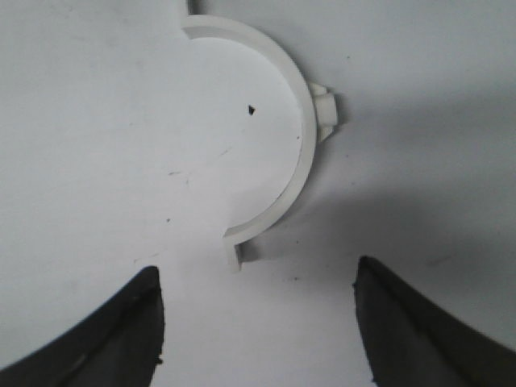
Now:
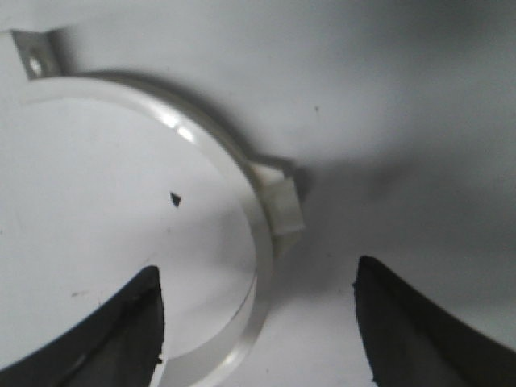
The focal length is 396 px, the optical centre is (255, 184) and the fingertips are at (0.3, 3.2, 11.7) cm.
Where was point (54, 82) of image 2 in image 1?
[203, 17]
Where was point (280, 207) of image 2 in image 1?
[324, 107]
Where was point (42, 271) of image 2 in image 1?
[153, 154]
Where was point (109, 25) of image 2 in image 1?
out of view
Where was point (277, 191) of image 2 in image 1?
[323, 98]
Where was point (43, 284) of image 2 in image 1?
[151, 164]
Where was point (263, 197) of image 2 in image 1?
[314, 100]
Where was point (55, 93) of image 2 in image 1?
[201, 24]
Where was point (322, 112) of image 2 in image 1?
[352, 59]
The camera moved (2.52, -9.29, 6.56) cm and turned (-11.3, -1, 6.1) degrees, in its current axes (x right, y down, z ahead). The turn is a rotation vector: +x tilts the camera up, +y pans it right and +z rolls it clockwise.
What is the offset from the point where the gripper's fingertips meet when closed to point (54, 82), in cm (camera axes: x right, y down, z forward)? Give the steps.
Match in image 1: (203, 17)
Lens distortion: small
With the camera's turn undone = (203, 17) rotated by (11.3, 1, -6.1) degrees = (181, -77)
Parallax in y = -77 - 82 = -159 px
Pixels from centre = -77 - 184 = -261 px
Depth = (focal length * move down - pixels from centre * move ahead) / parallax = (396 * (-9.29) - (-261) * 6.56) / (-159) = (-3678.84 - (-1712.16)) / (-159) = -1966.68 / (-159) = 12.4 cm
Right of the camera = (x - centre x) * depth / focal length = (54 - 255) * 12.4 / 396 = -6.3 cm
Down from the camera = (y - centre y) * depth / focal length = (82 - 184) * 12.4 / 396 = -3.2 cm
Offset = (right, down, depth) - fingertips = (-6.3, -3.2, 12.4) - (0.3, 3.2, 11.7) = (-6.6, -6.4, 0.7) cm
Is that point where the fingertips would close? no
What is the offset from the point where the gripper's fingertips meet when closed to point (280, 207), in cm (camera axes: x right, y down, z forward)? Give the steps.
Match in image 1: (324, 107)
Lens distortion: small
With the camera's turn undone = (324, 107) rotated by (11.3, 1, -6.1) degrees = (322, 13)
Parallax in y = 13 - 207 = -194 px
Pixels from centre = 13 - 184 = -171 px
Depth = (focal length * move down - pixels from centre * move ahead) / parallax = (396 * (-9.29) - (-171) * 6.56) / (-194) = (-3678.84 - (-1121.76)) / (-194) = -2557.08 / (-194) = 13.2 cm
Right of the camera = (x - centre x) * depth / focal length = (280 - 255) * 13.2 / 396 = 0.8 cm
Down from the camera = (y - centre y) * depth / focal length = (207 - 184) * 13.2 / 396 = 0.8 cm
Offset = (right, down, depth) - fingertips = (0.8, 0.8, 13.2) - (0.3, 3.2, 11.7) = (0.5, -2.4, 1.5) cm
Is that point where the fingertips would close? no
